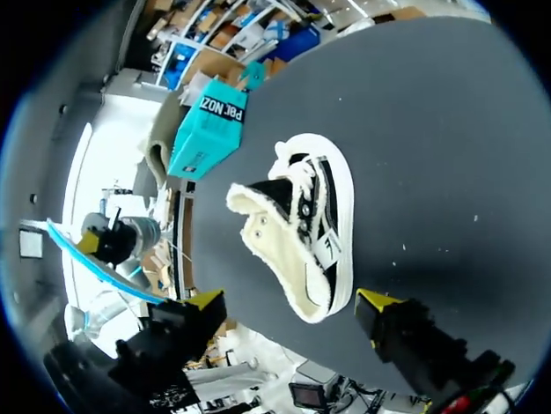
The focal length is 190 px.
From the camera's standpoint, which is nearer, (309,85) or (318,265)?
(318,265)

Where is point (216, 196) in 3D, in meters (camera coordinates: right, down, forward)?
(-0.192, -0.034, 0.577)

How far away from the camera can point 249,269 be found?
386 millimetres

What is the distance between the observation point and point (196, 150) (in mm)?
495

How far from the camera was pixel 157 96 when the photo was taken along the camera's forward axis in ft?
8.871

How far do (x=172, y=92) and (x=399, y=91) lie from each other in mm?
2518

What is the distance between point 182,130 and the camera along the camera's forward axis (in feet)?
2.298

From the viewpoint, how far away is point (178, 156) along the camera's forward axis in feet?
1.714

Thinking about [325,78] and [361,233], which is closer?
[361,233]

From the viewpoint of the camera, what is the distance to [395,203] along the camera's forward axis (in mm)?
186

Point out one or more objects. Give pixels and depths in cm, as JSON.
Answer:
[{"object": "shoebox", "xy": [210, 129], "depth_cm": 44.2}, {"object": "shoe", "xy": [307, 235], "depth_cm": 17.8}]

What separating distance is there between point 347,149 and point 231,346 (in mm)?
2525

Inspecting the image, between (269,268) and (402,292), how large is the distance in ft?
0.785

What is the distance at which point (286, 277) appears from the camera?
23.2 centimetres

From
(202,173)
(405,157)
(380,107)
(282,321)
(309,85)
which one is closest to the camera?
(405,157)

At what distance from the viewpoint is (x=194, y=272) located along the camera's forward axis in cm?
68.9

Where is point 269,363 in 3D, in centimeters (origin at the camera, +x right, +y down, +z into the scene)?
(-8.7, 149.2, 130.8)

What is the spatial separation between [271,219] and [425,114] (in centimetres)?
25.7
